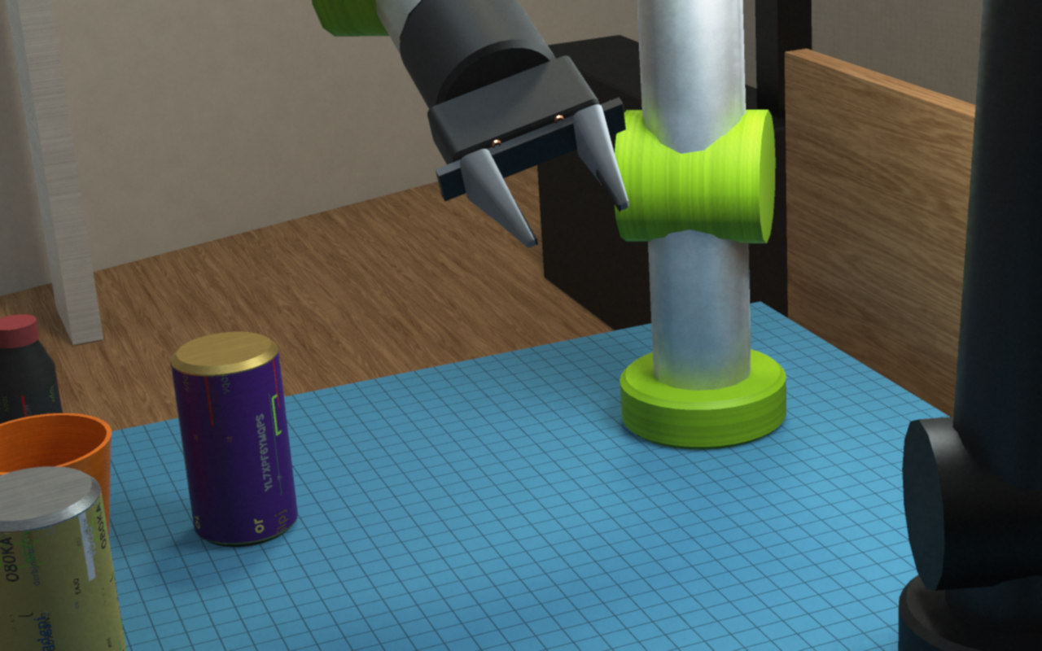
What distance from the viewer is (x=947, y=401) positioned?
4.273 ft

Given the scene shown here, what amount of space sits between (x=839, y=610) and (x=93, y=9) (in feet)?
9.774

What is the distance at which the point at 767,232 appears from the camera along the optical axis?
47.30 inches

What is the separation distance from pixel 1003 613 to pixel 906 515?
77mm

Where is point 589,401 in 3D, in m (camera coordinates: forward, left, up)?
(1.308, -0.050, -0.055)

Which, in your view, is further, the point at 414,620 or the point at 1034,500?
the point at 414,620

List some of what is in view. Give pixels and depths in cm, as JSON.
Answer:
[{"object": "can", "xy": [234, 438], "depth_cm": 109.6}]

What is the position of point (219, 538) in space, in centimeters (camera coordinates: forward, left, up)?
(112.1, 18.8, -13.2)

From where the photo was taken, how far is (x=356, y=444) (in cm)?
126.2

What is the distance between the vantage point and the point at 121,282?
3736 millimetres

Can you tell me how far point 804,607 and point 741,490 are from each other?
0.508 feet

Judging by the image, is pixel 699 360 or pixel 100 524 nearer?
pixel 100 524

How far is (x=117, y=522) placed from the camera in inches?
46.08

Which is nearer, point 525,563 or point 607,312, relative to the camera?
point 525,563

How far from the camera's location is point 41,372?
1213 millimetres

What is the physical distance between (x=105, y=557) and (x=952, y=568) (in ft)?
1.449

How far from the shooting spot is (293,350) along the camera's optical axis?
10.828 ft

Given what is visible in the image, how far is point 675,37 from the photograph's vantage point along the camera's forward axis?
1.137 metres
